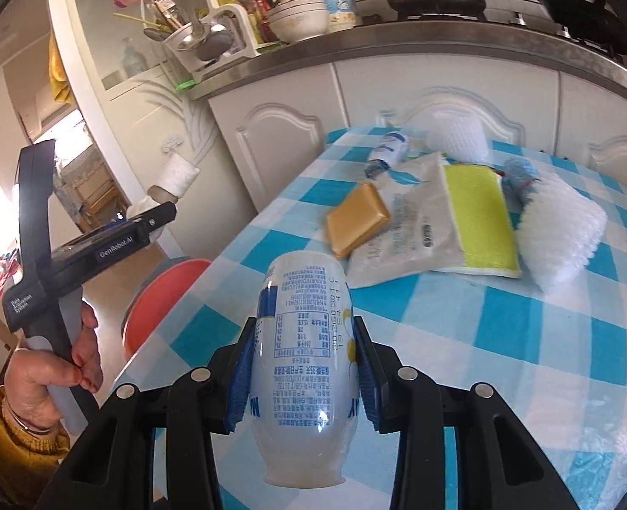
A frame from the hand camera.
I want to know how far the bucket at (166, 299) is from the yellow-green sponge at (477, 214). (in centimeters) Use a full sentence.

Going straight from the bucket at (166, 299) to the yellow-green sponge at (477, 214) covers 51.2 centimeters.

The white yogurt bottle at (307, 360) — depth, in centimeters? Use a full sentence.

The camera sees the white yogurt bottle at (307, 360) at a depth of 8.4 centimeters.

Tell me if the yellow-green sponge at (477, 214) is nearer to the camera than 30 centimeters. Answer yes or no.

Yes

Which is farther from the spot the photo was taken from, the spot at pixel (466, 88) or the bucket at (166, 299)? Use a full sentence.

Comparing how far the spot at pixel (466, 88) and the bucket at (166, 299) are from the camera, the farther is the bucket at (166, 299).

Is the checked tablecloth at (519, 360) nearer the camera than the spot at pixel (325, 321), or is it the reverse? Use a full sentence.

Comparing the checked tablecloth at (519, 360) with the spot at pixel (325, 321), the nearer to the camera is the spot at pixel (325, 321).

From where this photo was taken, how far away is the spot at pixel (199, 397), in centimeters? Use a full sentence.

The camera is separated from the spot at pixel (199, 397) by 6.3 centimeters.

